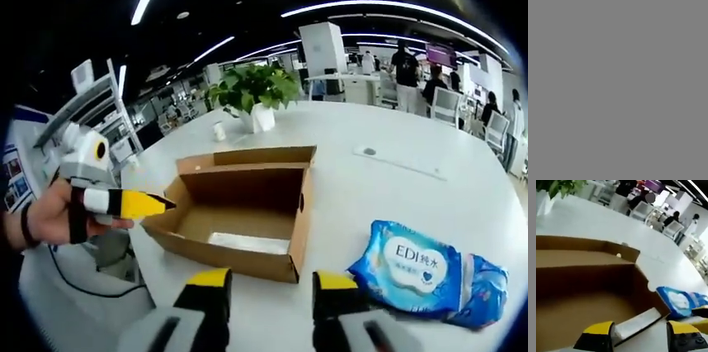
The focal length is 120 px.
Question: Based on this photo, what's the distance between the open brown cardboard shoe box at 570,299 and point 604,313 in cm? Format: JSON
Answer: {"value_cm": 8.5}

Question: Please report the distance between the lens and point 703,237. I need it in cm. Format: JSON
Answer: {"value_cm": 451.1}

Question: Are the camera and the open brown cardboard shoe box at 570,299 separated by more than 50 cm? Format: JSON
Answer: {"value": false}

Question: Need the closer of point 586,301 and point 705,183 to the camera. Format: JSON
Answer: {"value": "point 586,301"}

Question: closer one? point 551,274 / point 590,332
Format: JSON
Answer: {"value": "point 590,332"}

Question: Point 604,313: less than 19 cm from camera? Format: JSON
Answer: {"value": false}

